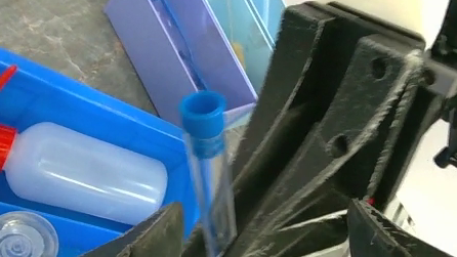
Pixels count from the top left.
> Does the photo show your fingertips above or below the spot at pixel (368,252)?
Above
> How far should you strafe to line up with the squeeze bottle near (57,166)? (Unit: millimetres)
Left: 147 millimetres
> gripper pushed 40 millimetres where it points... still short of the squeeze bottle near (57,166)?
Yes
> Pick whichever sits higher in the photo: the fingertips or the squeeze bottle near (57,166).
The squeeze bottle near (57,166)
